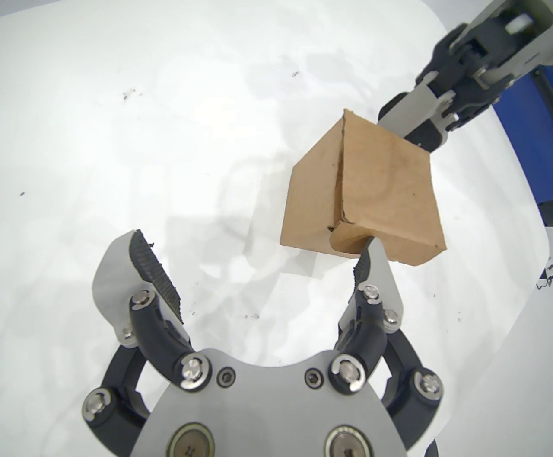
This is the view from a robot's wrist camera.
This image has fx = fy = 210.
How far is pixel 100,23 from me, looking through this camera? ~17.3 centimetres.
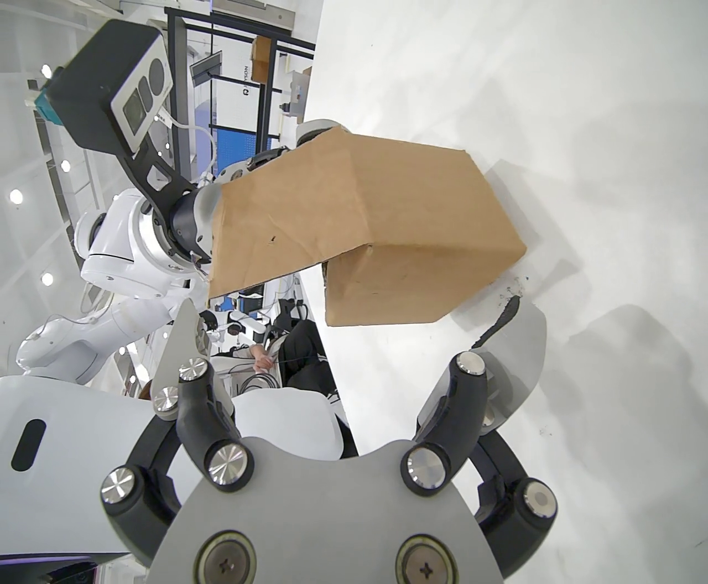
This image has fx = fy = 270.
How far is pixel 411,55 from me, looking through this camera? ~23.2 centimetres.
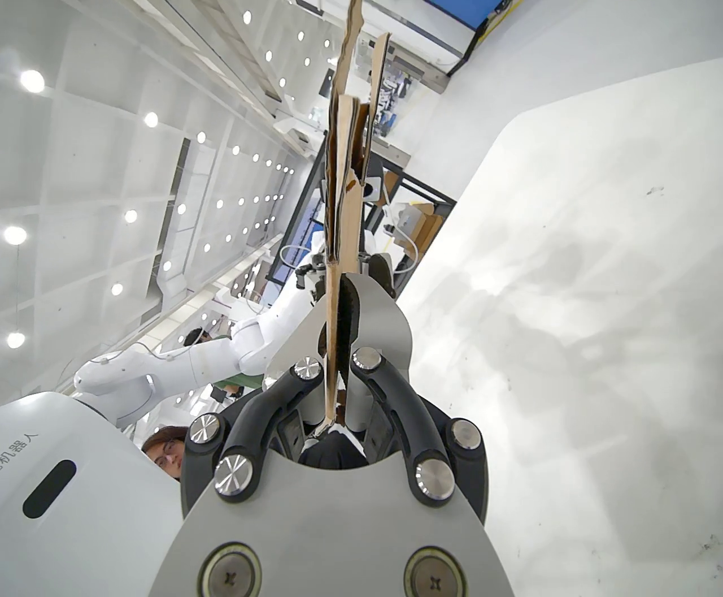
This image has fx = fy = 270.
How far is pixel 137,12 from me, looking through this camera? ~274.4 centimetres.
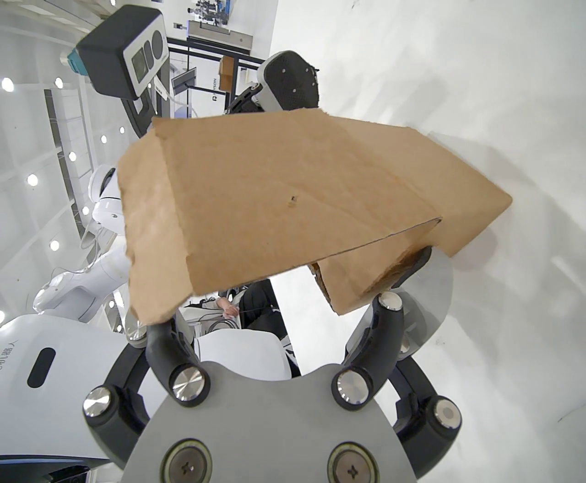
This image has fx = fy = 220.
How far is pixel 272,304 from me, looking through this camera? ~118.7 centimetres.
